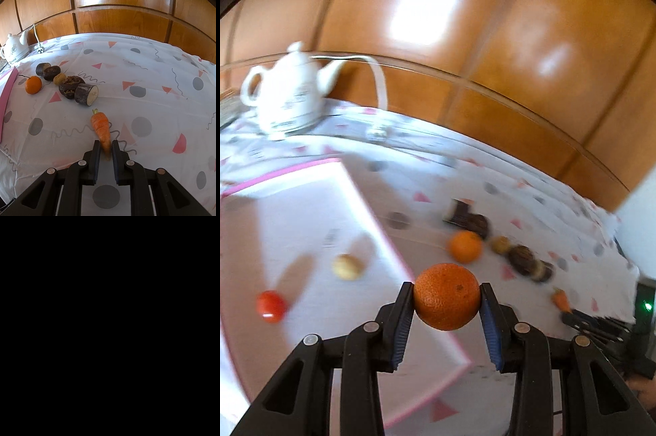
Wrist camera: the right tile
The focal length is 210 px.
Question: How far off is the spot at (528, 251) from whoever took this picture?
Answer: The camera is 11.0 inches from the spot at (528, 251).

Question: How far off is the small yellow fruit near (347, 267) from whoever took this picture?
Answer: The camera is 6.7 inches from the small yellow fruit near (347, 267).

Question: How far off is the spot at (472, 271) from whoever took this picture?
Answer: The camera is 9.7 inches from the spot at (472, 271).

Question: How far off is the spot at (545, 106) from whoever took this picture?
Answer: The camera is 15.8 inches from the spot at (545, 106).

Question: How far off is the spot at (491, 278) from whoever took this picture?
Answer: The camera is 9.9 inches from the spot at (491, 278).

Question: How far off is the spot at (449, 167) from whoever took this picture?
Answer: The camera is 14.7 inches from the spot at (449, 167).

